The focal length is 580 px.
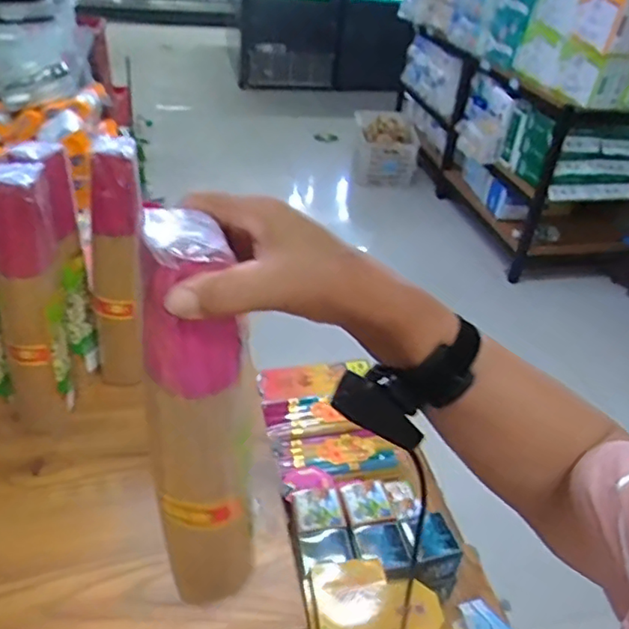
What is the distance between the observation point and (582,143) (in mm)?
1778

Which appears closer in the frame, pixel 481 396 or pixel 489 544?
pixel 481 396

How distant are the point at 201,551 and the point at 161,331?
220 millimetres

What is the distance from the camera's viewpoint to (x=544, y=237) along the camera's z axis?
7.575 feet

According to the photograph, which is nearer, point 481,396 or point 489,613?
point 481,396

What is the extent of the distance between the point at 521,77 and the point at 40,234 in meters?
2.41

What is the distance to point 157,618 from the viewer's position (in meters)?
0.55

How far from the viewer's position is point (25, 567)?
597mm

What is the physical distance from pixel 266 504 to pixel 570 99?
5.621ft

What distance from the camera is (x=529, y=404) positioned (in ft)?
1.24

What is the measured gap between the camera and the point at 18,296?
0.61 m

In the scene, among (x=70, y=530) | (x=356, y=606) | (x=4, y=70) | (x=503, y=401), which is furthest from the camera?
(x=4, y=70)

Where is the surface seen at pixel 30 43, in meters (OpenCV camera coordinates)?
(-0.966, -0.920, 1.962)

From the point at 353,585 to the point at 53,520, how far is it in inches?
14.55

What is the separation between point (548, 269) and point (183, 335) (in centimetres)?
210.1

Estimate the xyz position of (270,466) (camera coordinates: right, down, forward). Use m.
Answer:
(-0.053, 0.182, 0.695)

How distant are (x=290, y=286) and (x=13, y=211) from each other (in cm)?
37.8

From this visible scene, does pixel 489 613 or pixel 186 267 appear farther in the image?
pixel 489 613

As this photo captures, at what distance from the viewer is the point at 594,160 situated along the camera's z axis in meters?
1.78

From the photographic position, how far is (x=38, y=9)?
6.413 feet

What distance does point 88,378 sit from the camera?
77.9cm

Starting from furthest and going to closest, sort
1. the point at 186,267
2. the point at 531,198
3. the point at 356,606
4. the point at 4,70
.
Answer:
the point at 531,198 > the point at 4,70 > the point at 356,606 > the point at 186,267

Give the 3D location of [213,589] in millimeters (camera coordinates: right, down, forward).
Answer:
(-83, 224, 470)
